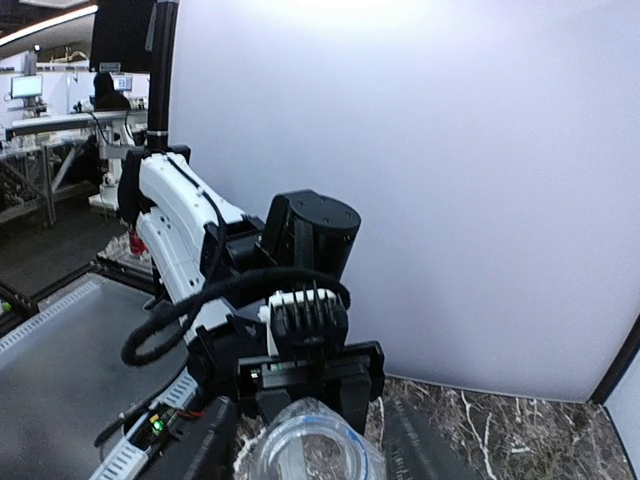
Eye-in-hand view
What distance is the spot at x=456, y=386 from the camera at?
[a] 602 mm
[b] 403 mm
a

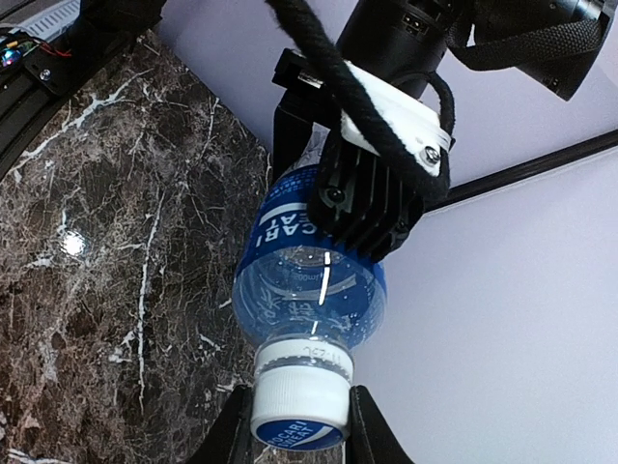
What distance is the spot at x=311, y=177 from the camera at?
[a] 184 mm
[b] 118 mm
b

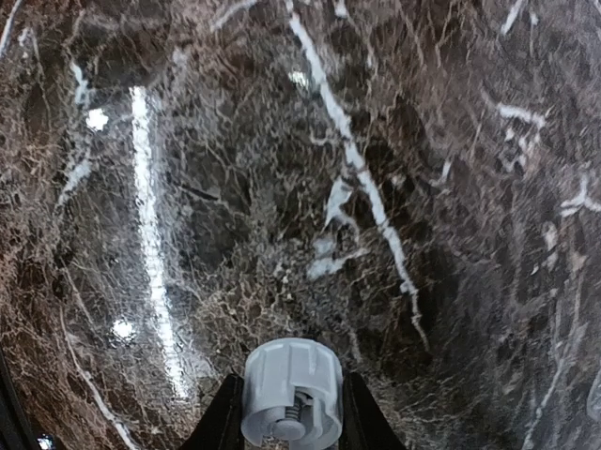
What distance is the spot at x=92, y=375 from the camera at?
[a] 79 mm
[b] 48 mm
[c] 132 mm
c

